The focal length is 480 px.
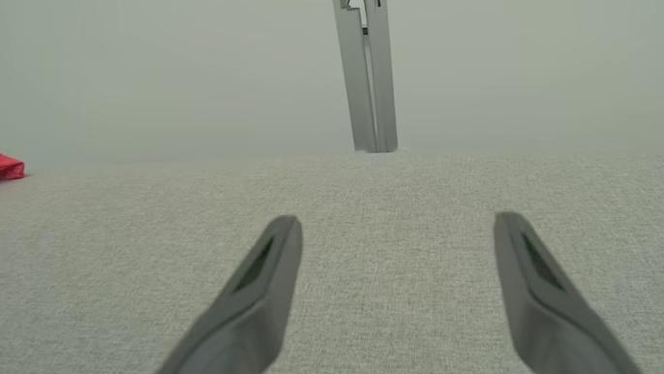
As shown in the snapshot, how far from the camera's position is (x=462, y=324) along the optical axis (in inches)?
10.00

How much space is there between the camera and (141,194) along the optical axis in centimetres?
46.5

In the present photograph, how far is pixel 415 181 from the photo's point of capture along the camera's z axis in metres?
0.406

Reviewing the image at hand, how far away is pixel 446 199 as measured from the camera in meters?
0.372

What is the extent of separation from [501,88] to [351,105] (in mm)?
237

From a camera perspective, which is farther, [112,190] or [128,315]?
[112,190]

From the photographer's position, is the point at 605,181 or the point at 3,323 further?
the point at 605,181

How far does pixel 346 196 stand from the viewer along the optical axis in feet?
1.305

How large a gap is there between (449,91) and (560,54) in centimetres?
16.8

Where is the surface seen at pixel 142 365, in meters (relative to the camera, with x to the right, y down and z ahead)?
(-0.102, 0.098, 0.269)

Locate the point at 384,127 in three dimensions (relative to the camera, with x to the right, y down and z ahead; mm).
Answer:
(88, -98, 785)

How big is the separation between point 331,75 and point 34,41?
1.712 feet

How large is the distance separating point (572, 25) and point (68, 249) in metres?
0.656

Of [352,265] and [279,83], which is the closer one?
[352,265]

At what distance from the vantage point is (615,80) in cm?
65.8

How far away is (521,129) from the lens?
727mm

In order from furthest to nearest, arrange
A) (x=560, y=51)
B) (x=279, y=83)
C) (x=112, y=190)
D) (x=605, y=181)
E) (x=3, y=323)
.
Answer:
(x=279, y=83) → (x=560, y=51) → (x=112, y=190) → (x=605, y=181) → (x=3, y=323)

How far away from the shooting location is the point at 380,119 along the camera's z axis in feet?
2.559

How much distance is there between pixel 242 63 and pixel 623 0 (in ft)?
1.866

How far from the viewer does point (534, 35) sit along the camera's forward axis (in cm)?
65.8

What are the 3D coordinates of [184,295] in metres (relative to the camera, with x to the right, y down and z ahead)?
(-0.094, 0.069, 0.316)

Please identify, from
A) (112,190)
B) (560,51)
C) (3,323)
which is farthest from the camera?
(560,51)

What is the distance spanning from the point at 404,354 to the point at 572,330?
0.184 meters
